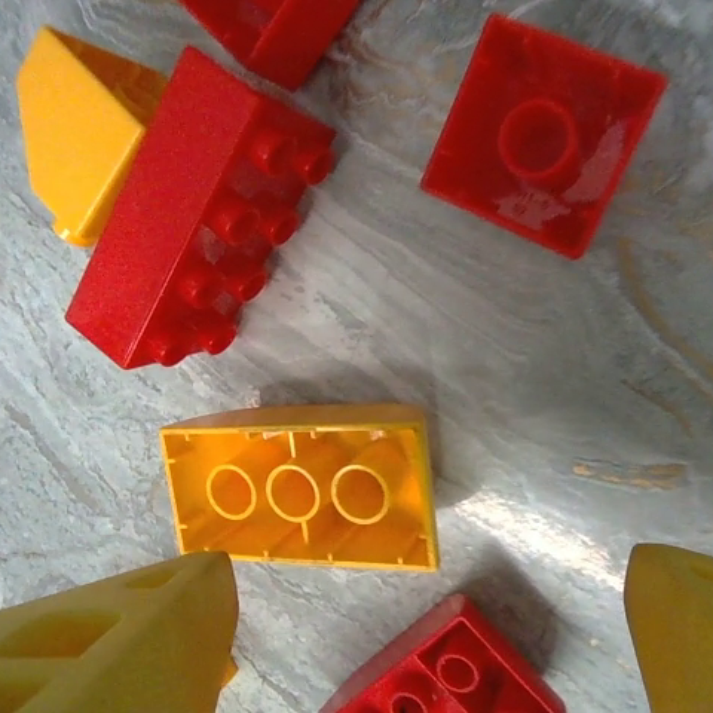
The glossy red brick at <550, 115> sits 8.0 cm from the gripper's fingertips.
